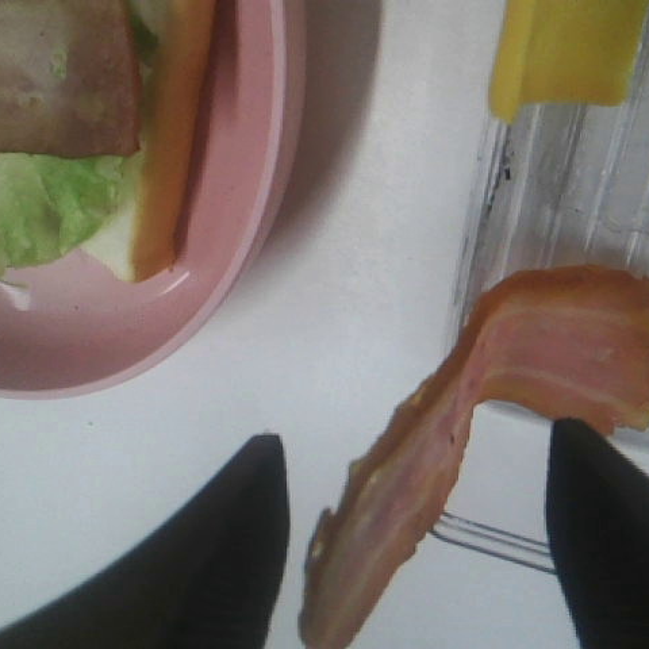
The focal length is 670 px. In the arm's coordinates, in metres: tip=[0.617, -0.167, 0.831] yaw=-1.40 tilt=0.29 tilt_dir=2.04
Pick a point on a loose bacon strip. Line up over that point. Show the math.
Loose bacon strip: pixel (546, 357)
Spot straight below the gripper: (405, 475)
Gap right in the image ≈ 0.021 m
Gap up in the image ≈ -0.010 m (measured in the arm's xy plane; from this camera angle, the point appears above the landing spot)
Image right, in the arm's axes = (cos(yaw), sin(yaw)) = (cos(-1.40), sin(-1.40)) = (0.170, -0.985)
Image up, in the arm's axes = (-sin(yaw), cos(yaw)) = (0.985, 0.170)
Move = gap right · image right + gap up · image up = 0.021 · (0.170, -0.985) + (-0.010) · (0.985, 0.170) = (-0.006, -0.022) m
New position = tip + move = (0.617, -0.167) + (-0.006, -0.022) = (0.611, -0.189) m
Distance to move = √((-0.006)² + (-0.022)²) = 0.023 m
Lined up before the move (within 0.02 m)? 0.023 ≥ 0.02, so no
